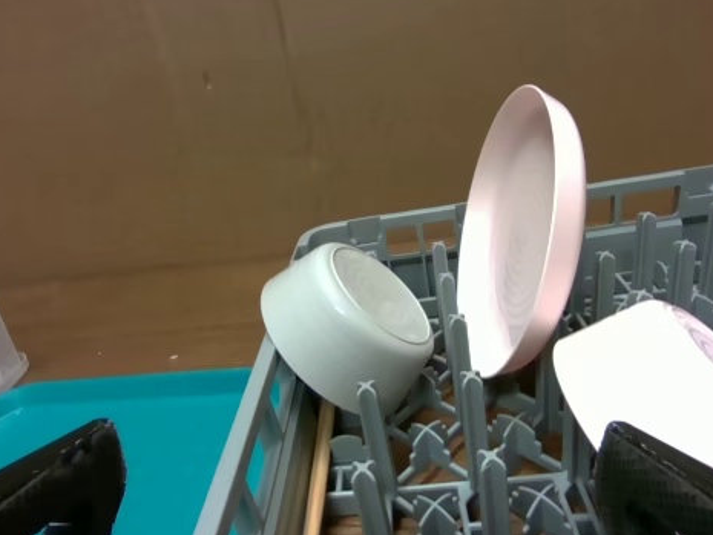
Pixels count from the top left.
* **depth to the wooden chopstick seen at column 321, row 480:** 28 centimetres
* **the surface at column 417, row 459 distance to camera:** 29 centimetres
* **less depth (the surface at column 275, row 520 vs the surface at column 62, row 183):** the surface at column 275, row 520
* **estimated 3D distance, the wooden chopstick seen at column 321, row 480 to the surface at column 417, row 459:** 6 centimetres
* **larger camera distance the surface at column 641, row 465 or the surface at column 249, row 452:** the surface at column 249, row 452
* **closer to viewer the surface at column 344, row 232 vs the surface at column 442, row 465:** the surface at column 442, row 465
